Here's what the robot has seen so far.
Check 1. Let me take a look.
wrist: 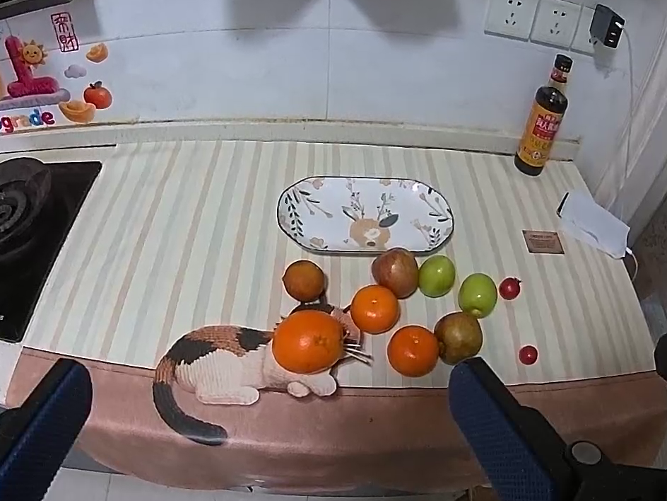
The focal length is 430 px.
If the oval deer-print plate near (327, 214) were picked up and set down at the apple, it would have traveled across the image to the right.
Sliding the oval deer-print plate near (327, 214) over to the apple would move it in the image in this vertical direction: down.
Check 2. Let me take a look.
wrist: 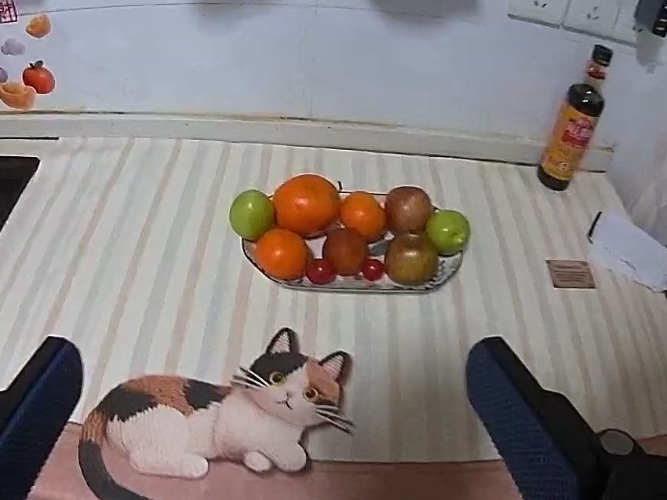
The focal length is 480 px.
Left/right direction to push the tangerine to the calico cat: left.
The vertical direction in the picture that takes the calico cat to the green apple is up.
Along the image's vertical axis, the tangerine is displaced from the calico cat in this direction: up.
